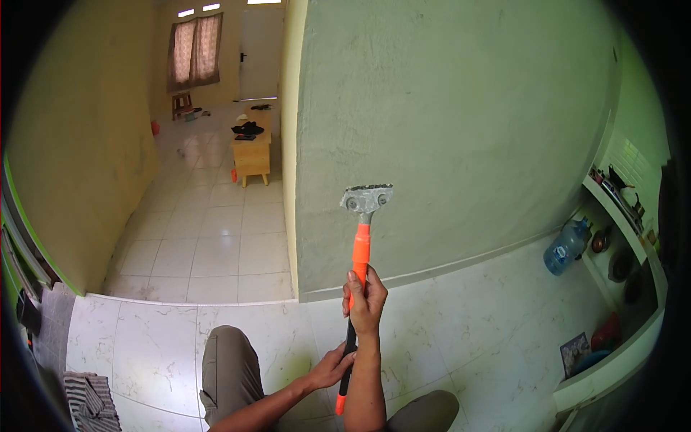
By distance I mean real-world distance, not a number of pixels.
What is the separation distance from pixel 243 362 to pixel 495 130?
0.891 m

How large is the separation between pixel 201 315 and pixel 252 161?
105.5 centimetres

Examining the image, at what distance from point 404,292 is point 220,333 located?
0.853 metres

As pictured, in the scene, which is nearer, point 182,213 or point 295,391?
point 295,391

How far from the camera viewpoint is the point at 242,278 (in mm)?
1091

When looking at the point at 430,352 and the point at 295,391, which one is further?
the point at 430,352

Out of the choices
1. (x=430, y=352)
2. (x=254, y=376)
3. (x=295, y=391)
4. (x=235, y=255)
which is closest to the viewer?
(x=295, y=391)

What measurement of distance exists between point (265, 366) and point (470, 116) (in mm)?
1023

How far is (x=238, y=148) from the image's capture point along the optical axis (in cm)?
135.3

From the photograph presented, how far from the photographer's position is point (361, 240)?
38.5 cm

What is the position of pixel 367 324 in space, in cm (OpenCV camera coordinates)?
(5.3, 19.1, 35.7)

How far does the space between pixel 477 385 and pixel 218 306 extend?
47.10 inches

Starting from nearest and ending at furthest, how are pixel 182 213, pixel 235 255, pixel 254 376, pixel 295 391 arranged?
pixel 295 391 < pixel 254 376 < pixel 235 255 < pixel 182 213

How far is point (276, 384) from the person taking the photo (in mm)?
579

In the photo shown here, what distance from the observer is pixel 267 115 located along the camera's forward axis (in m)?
1.855

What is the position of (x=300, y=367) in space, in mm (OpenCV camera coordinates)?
(-137, 558, 671)

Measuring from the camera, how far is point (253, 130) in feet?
4.956

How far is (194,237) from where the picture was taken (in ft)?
3.963

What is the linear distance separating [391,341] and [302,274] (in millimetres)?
468

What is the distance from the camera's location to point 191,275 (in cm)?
103.3

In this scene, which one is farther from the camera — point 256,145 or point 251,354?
point 256,145

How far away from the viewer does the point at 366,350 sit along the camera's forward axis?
359mm

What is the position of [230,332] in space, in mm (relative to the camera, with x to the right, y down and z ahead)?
(-242, 263, 409)
